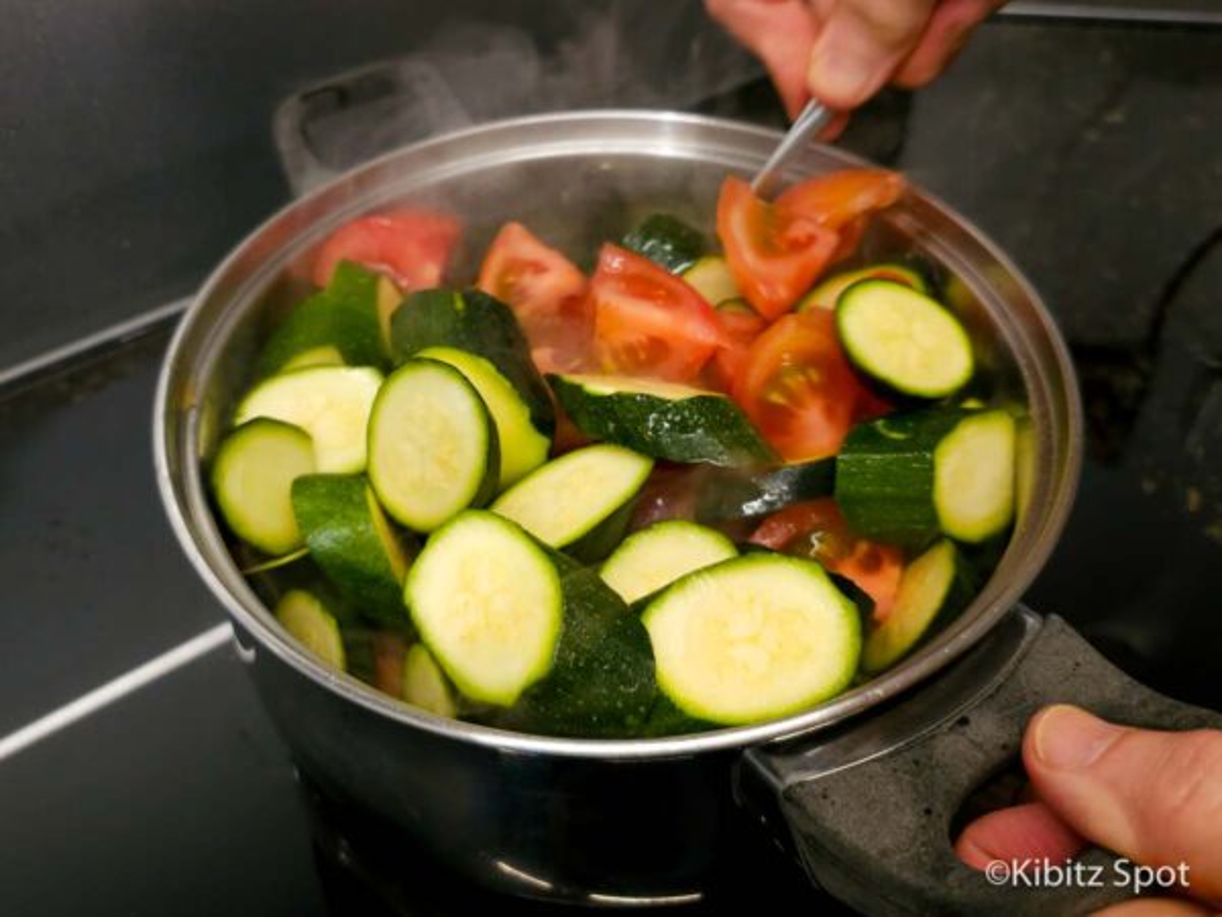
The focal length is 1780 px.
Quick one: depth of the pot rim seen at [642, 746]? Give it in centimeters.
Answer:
~37.6 cm
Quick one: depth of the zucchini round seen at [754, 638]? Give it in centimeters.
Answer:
~42.0 cm
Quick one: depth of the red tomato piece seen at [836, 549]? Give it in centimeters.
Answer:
~47.4 cm
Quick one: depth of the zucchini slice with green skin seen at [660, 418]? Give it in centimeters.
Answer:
~45.3 cm
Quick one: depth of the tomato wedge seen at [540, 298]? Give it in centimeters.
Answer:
~53.4 cm
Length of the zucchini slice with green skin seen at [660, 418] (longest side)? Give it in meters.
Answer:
~0.058 m
